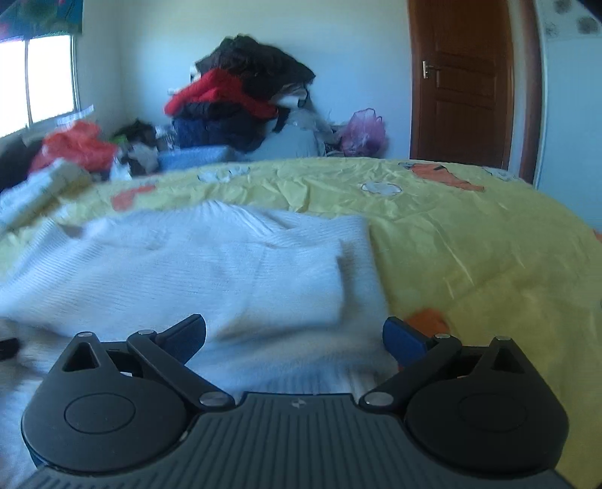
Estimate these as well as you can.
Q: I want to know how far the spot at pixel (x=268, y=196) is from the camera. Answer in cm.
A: 38.0
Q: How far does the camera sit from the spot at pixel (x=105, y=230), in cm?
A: 30.4
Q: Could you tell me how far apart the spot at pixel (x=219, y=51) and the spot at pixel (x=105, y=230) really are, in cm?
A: 167.7
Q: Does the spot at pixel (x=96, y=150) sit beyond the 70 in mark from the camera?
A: No.
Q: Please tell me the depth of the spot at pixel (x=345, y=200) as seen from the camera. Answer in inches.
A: 13.9
